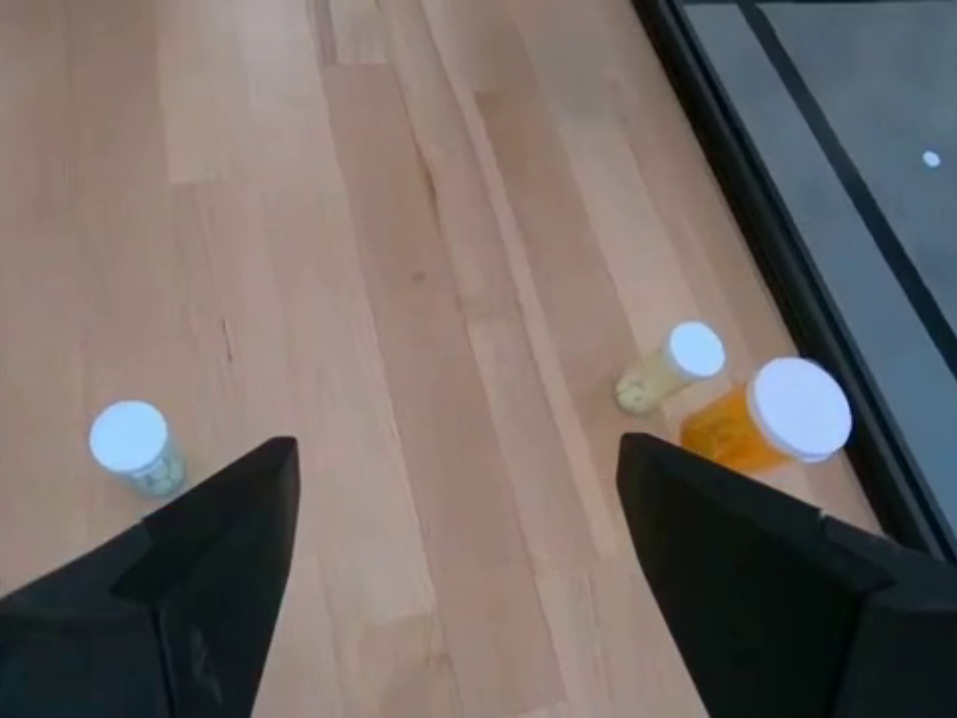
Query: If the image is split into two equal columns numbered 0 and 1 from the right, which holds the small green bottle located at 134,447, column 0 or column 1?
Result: column 1
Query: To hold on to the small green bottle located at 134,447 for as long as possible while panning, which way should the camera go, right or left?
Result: left
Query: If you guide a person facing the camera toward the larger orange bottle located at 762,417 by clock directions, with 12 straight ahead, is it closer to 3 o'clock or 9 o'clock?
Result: 9 o'clock
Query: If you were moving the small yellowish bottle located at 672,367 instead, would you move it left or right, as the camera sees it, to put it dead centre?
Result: left
